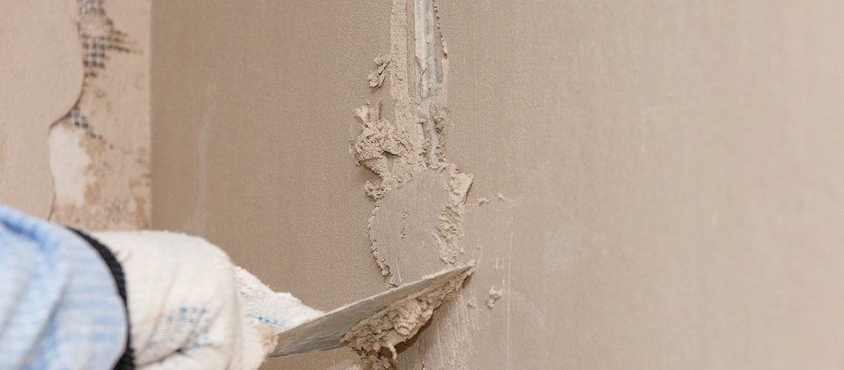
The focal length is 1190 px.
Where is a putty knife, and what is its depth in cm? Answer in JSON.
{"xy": [349, 317], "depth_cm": 67.1}
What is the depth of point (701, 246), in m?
0.569
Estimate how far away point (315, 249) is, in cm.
84.3
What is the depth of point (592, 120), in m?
0.622
